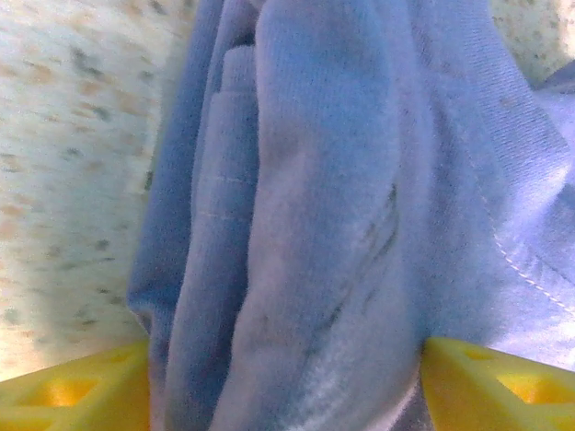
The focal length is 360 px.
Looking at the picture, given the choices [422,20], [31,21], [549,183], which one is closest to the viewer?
[31,21]

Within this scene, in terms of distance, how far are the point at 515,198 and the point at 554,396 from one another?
0.058 m

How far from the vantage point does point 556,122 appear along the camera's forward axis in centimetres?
11.6

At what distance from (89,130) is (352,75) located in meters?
0.054

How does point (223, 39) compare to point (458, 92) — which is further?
point (458, 92)

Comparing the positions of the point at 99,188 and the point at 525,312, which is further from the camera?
the point at 525,312

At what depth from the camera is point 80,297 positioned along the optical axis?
0.266 ft

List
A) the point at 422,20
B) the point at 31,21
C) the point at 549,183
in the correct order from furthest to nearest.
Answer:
the point at 549,183 → the point at 422,20 → the point at 31,21

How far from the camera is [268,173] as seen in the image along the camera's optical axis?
0.067m

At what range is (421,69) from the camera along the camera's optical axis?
0.089 meters

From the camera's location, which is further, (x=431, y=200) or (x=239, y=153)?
(x=431, y=200)

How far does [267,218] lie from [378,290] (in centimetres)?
2.9

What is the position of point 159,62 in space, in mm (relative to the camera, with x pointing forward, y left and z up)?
(77, 27, 33)

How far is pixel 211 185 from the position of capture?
0.071 m

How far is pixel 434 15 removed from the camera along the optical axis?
0.089 m

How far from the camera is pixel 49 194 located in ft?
0.240

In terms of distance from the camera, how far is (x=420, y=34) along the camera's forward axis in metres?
0.088

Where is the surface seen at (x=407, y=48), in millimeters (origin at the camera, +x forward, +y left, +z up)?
(84, -28, 39)

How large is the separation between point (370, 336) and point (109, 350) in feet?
0.194

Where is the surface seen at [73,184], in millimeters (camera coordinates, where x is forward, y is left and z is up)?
(75, 45, 6)

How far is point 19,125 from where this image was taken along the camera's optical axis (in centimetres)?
6.8

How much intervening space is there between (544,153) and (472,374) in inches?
2.96

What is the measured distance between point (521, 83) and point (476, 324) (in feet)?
0.236
